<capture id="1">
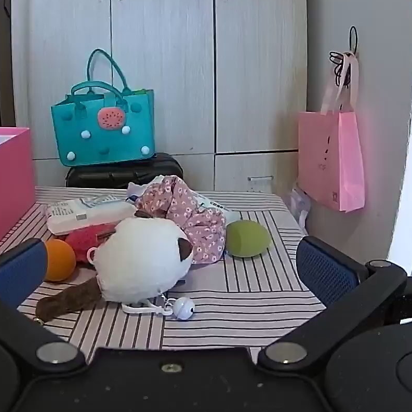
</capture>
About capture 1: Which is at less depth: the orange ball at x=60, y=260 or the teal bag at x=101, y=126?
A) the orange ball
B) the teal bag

A

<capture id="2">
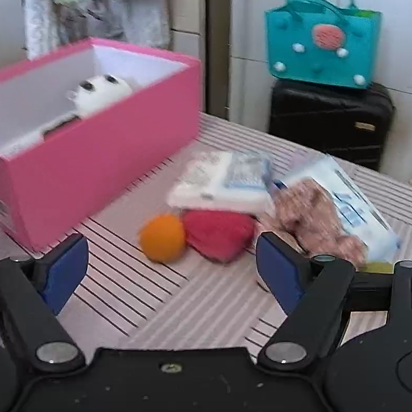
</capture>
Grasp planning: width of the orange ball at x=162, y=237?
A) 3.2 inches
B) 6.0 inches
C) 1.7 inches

C

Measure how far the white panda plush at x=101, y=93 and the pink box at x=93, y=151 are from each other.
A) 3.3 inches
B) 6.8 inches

B

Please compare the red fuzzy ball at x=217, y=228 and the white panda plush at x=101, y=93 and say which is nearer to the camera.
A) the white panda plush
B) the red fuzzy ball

B

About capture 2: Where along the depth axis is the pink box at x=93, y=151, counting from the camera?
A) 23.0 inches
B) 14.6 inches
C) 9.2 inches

B

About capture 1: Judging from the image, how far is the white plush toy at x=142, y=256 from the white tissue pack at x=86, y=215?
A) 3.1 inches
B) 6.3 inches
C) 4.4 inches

C

